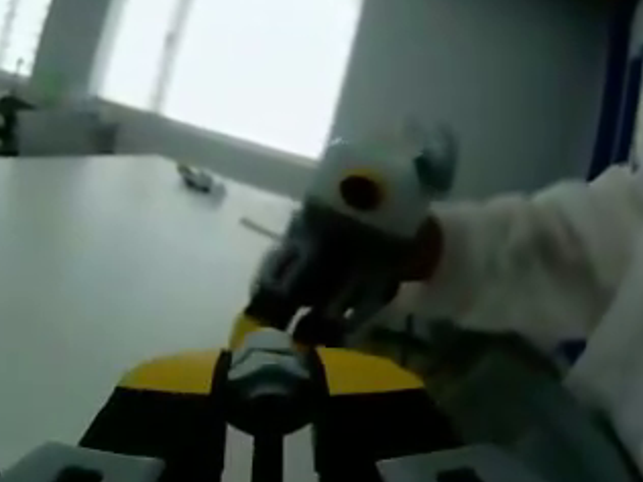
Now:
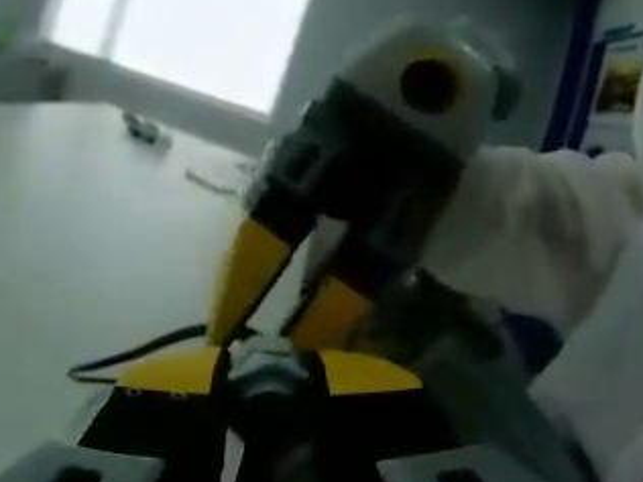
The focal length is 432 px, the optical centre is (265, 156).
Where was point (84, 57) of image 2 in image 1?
[135, 112]
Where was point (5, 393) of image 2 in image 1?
[61, 421]
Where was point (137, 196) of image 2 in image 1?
[192, 243]
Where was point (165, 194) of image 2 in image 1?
[220, 240]
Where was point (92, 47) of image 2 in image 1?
[142, 102]
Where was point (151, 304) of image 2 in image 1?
[207, 342]
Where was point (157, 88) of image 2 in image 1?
[210, 140]
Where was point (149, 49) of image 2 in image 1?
[198, 102]
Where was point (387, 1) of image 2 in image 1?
[428, 39]
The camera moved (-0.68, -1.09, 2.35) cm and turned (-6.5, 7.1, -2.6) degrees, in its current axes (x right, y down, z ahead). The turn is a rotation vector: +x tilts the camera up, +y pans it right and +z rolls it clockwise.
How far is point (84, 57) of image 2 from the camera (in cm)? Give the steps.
In image 1: (135, 112)
Lens distortion: too large to triangulate
Depth: about 252.4 cm
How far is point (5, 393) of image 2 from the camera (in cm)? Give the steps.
In image 1: (61, 421)
Lens distortion: too large to triangulate
Depth: about 31.7 cm
